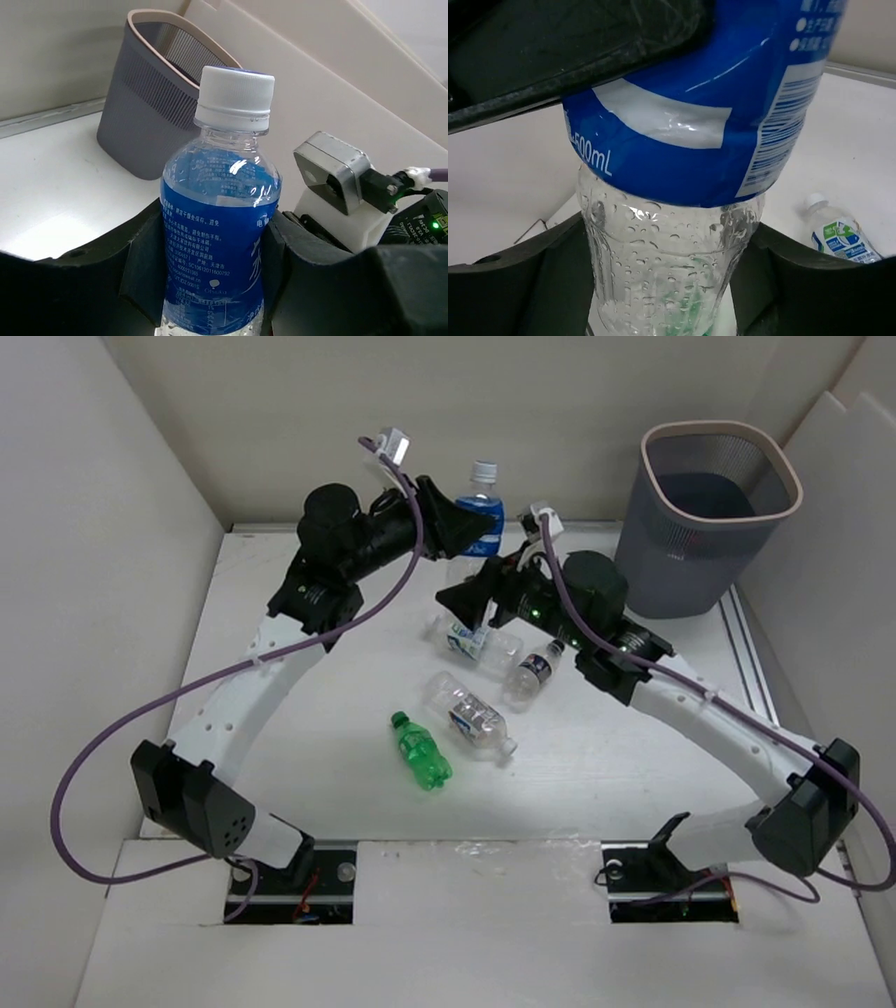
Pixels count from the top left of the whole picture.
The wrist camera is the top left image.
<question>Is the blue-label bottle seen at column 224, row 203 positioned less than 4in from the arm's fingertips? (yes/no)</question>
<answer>yes</answer>
